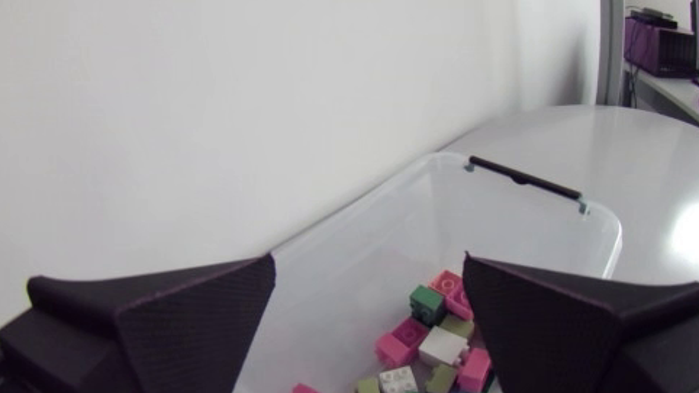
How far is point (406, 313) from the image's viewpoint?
1.102 ft

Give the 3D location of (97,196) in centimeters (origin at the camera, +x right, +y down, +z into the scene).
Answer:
(-32.8, 0.5, 33.6)

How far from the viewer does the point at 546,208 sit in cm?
22.7

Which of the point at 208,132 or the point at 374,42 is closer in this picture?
the point at 208,132

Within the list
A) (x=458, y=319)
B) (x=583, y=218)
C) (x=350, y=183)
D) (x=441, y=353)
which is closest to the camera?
(x=583, y=218)

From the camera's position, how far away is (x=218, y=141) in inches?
16.30

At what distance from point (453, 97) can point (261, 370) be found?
2.000 ft

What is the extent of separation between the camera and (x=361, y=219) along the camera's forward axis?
26.3 cm

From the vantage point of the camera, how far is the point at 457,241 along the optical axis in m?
0.329

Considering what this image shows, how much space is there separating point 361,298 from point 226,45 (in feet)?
1.111

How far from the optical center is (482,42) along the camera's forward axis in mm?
634

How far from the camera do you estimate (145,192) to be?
0.377m

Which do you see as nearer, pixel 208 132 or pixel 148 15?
pixel 148 15

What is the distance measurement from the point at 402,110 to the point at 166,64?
1.330 feet

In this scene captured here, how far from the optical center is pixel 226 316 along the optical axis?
76 mm

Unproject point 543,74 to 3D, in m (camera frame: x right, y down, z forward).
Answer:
(0.604, -0.377, 0.849)

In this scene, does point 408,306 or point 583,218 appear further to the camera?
point 408,306

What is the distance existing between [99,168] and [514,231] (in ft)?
1.547

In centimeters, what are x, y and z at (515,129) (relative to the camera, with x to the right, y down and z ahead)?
(36.9, -14.6, 65.6)

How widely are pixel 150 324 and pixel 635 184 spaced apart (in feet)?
2.151

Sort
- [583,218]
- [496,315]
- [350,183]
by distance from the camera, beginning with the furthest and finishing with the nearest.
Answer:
[350,183] > [583,218] > [496,315]

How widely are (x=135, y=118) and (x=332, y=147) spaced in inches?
11.98

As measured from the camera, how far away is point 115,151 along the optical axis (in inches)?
13.13
